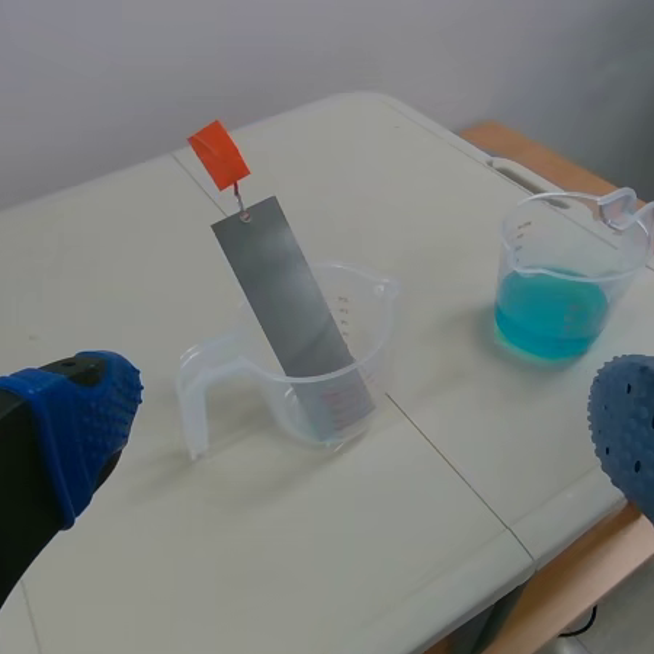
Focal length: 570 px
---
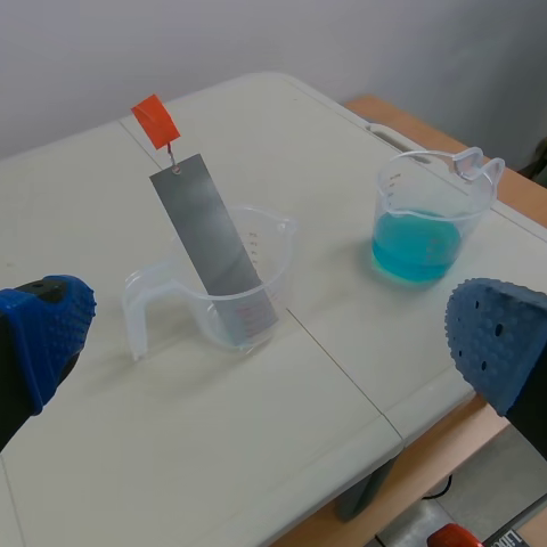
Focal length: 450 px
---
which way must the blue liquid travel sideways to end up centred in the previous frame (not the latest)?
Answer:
left
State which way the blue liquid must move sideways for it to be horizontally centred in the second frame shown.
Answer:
left
